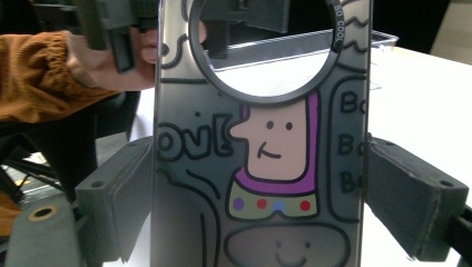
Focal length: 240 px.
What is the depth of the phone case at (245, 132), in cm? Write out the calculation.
Physical size ≈ 6.6 cm
Opposite edges: (155, 130), (365, 136)
Size in the image = √((365 − 155)² + (136 − 130)²) = 210 px
Distance = focal length × physical size / size in the image = 240 × 6.6 / 210 = 7.5 cm
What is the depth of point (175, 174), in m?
0.076
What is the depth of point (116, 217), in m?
0.062
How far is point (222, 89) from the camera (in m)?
0.075
